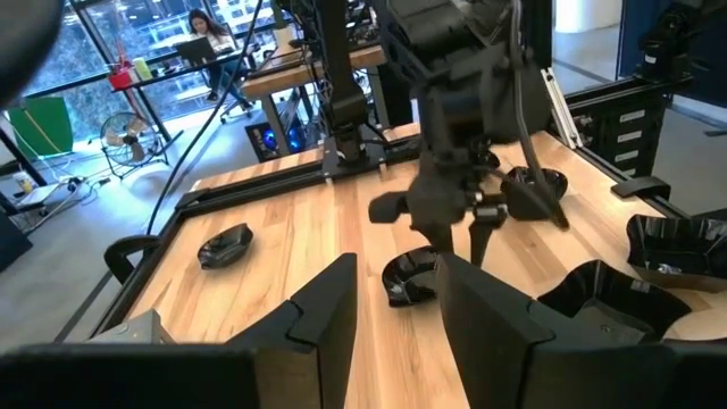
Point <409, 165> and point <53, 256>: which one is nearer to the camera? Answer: In the depth comparison of point <409, 165> and point <53, 256>, the closer one is point <409, 165>.
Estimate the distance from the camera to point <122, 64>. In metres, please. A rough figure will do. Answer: As far as I can tell, point <122, 64> is 3.8 meters from the camera.
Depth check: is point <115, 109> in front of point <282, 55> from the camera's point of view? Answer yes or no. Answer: No.
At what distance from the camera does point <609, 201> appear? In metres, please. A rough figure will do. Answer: Looking through the camera, point <609, 201> is about 0.5 meters away.
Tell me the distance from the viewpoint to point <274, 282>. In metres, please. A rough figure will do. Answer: The distance between the lens and point <274, 282> is 0.5 meters.
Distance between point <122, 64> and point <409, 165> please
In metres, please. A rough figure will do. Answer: A string stretched from point <122, 64> to point <409, 165> would measure 4.3 meters.
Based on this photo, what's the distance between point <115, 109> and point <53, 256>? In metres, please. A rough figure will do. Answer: Between point <115, 109> and point <53, 256>, the distance is 2.3 meters.
